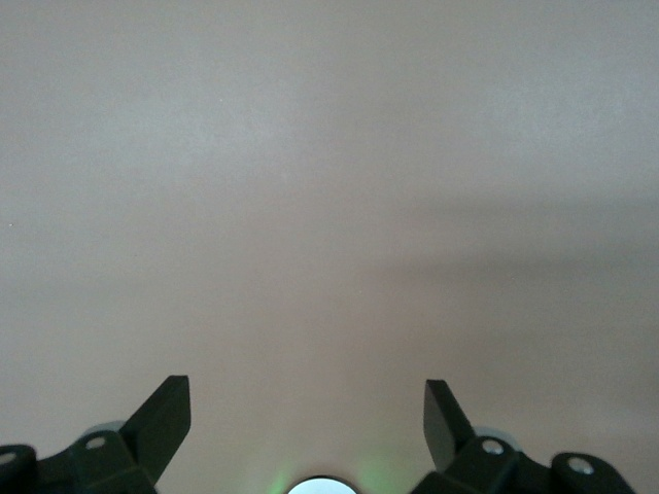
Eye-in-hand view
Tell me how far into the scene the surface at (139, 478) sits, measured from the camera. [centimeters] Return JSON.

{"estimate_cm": 8.6}

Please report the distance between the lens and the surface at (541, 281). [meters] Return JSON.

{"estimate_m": 0.606}

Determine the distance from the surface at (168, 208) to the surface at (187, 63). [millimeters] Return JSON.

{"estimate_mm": 210}

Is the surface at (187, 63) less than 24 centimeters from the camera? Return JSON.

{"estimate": false}

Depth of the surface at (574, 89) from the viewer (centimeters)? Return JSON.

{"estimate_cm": 54.8}

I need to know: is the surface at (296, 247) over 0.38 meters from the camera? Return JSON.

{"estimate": true}

